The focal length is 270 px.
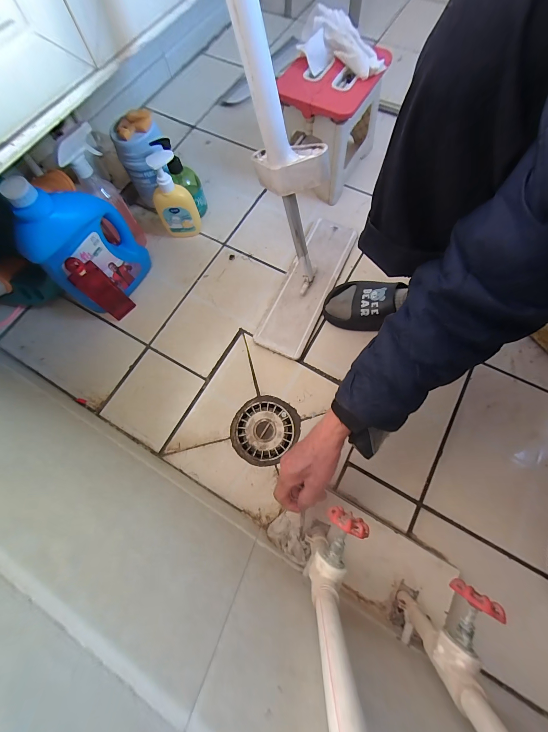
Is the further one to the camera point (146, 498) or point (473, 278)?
point (146, 498)

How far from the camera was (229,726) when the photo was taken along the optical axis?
13.5 centimetres

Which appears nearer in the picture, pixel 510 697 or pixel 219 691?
pixel 219 691

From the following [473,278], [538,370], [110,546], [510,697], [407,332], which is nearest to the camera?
[110,546]

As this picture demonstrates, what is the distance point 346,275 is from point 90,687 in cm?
65.3

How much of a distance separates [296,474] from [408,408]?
169 mm

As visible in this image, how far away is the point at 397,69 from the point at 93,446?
1.24m

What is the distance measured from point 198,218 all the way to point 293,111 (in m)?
0.29

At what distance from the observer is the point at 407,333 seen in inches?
12.87

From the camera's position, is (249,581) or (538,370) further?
(538,370)

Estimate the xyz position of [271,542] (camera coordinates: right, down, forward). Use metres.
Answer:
(-0.003, 0.276, 0.430)

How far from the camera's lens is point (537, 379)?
1.715ft

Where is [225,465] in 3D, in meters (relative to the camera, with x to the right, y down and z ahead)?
(-0.092, 0.186, 0.513)

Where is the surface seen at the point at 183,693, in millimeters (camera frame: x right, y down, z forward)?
(-45, 164, 137)

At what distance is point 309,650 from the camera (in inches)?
9.11

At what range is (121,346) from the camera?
23.32 inches

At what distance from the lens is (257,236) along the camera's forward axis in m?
0.66

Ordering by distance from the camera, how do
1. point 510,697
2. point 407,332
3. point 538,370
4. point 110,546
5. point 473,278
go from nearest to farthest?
point 110,546 < point 473,278 < point 407,332 < point 510,697 < point 538,370

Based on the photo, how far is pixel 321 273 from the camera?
23.88 inches

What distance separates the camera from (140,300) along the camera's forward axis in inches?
24.17

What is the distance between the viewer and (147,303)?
616 mm

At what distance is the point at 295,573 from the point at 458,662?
18.6 cm

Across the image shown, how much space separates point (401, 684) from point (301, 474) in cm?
20.7
